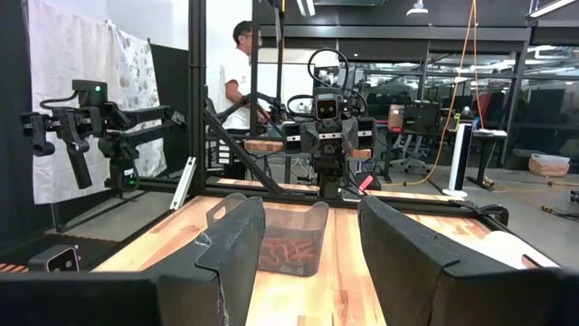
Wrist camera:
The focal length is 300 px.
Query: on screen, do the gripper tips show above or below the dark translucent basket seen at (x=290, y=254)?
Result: above
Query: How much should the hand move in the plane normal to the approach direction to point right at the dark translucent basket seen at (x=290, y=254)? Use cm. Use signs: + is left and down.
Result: (+0.8, +23.2)
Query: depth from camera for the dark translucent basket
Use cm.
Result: 44.6
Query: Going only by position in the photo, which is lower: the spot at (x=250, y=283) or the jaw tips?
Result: the spot at (x=250, y=283)
